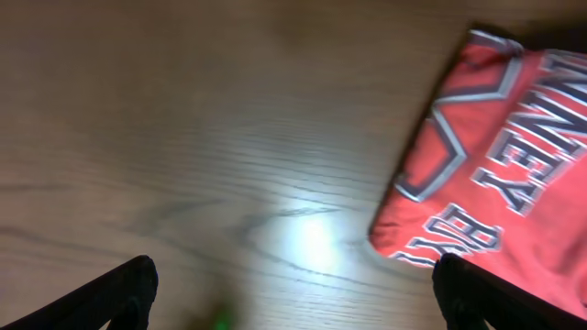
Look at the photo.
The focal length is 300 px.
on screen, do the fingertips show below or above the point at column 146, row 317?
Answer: above
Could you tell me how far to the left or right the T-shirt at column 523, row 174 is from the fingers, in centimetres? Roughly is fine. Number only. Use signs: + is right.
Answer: 15
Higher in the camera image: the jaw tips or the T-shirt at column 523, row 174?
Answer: the T-shirt at column 523, row 174
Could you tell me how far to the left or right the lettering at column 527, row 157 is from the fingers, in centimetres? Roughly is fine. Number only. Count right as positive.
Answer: 15
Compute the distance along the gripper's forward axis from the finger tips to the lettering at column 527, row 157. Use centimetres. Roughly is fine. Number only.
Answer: 10
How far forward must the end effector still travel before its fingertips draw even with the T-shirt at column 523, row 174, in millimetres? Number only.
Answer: 102
